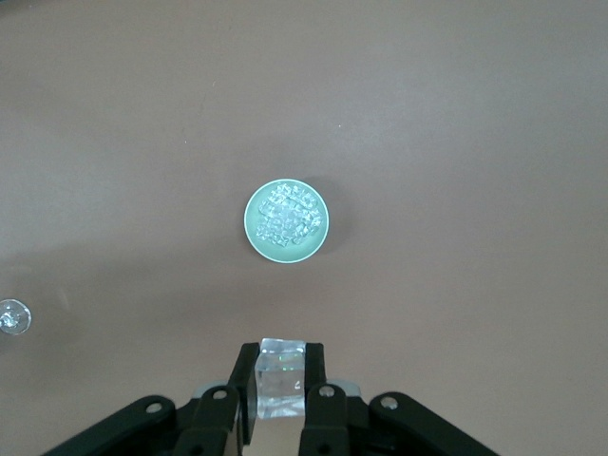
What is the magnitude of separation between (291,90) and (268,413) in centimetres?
54.8

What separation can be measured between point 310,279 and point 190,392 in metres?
0.319

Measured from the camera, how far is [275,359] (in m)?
0.151

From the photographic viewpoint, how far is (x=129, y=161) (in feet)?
2.079

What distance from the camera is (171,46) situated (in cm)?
60.3

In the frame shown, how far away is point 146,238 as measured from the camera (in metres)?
0.652

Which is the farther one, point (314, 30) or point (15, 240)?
point (15, 240)

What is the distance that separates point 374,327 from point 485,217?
269 mm

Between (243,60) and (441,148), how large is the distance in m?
0.356

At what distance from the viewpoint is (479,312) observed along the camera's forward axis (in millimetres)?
642

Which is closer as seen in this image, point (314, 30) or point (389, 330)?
point (314, 30)

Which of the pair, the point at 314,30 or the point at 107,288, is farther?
the point at 107,288

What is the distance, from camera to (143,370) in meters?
0.690

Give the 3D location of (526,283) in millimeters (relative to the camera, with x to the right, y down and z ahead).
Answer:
(381, 94, 631)

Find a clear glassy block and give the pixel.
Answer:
(281,365)

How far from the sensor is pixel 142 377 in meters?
0.692

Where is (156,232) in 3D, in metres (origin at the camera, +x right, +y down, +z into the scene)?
(-0.266, 0.005, 0.649)

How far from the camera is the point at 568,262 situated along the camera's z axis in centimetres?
62.3
